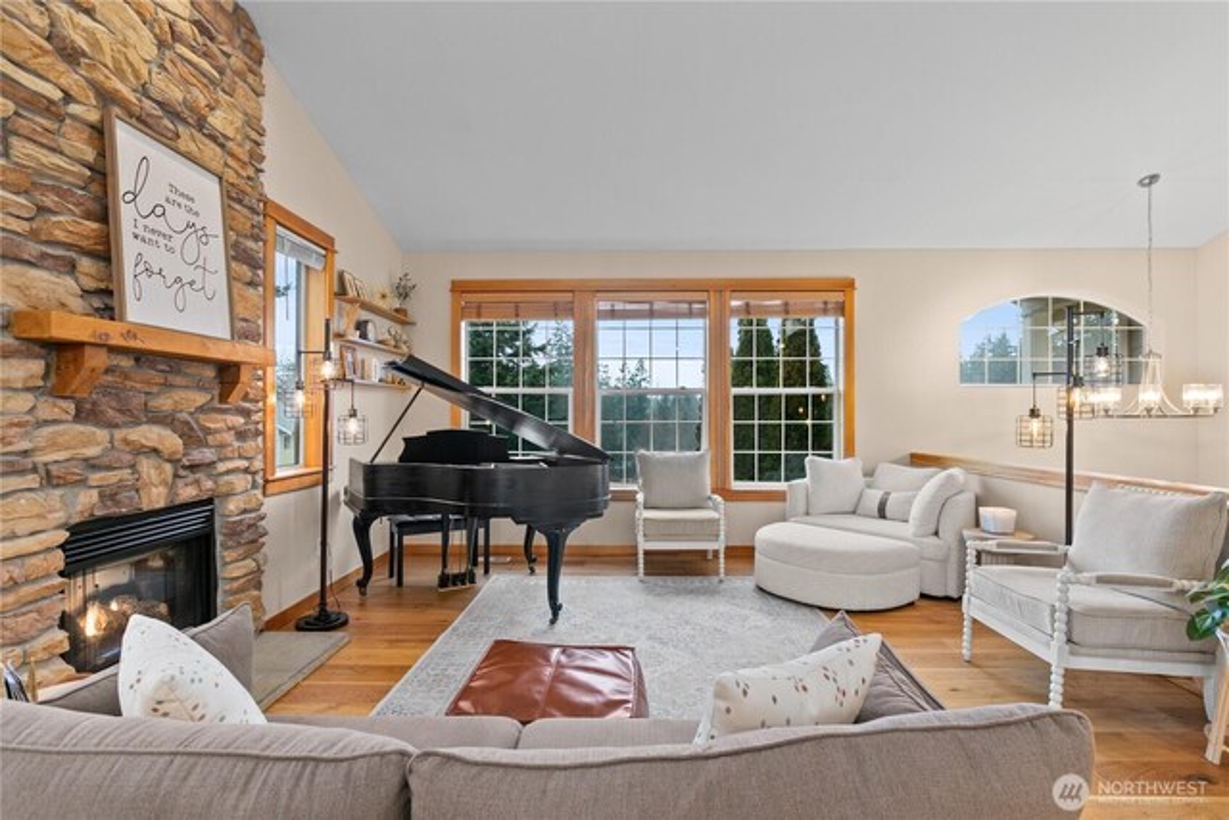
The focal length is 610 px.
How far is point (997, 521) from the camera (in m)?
3.945
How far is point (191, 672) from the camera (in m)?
1.053
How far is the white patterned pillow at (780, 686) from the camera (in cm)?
104.0
